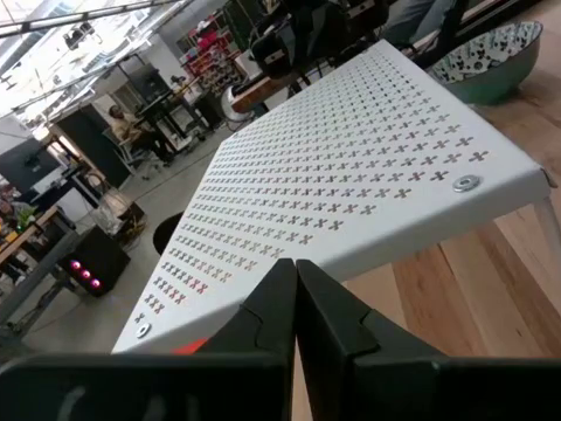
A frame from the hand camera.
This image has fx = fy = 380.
Q: What's the distance to the spot at [457, 316] from the camera position, in cm? Format: JSON
A: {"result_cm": 26}
Q: Would the spot at [60, 63] be farther from the viewpoint than the spot at [97, 292]? Format: JSON
A: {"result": true}
Q: how far is it the spot at [32, 233] to the spot at [43, 289]
I need it in cm. Format: JSON
A: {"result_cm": 81}
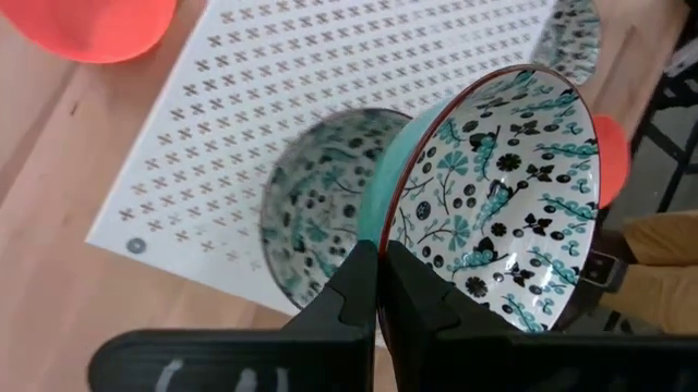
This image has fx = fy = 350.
Q: What's the distance to the spot at [69, 371] from the camera position, in cm? Format: JSON
A: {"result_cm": 32}
Q: Would the spot at [44, 229] be farther from the viewpoint than the spot at [382, 65]? Format: JSON
A: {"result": true}
Q: how far is it the spot at [70, 24] to the spot at [69, 371]
I need it in cm. Format: JSON
A: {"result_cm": 31}
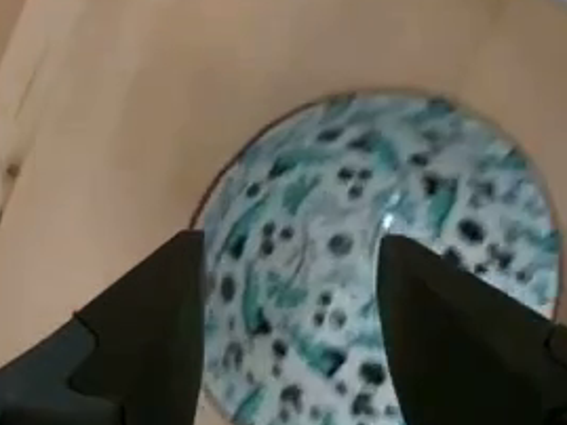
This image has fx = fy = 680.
Q: What's the distance to the spot at [386, 278] from the camera position, in cm? Format: JSON
A: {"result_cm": 10}
Q: how far is it the spot at [224, 337] to the spot at [199, 295]
I need it in cm. Format: JSON
A: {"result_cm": 17}
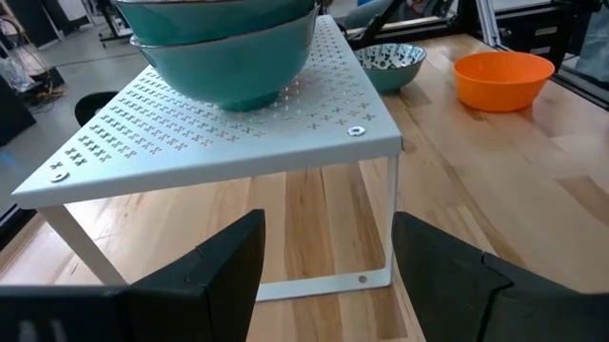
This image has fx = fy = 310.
Q: What's the distance to the spot at [371, 174] from the camera position, in cm? Format: JSON
A: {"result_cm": 35}
Q: how far is it the spot at [225, 307] to the spot at [320, 105]
I need it in cm. Format: JSON
A: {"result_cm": 15}
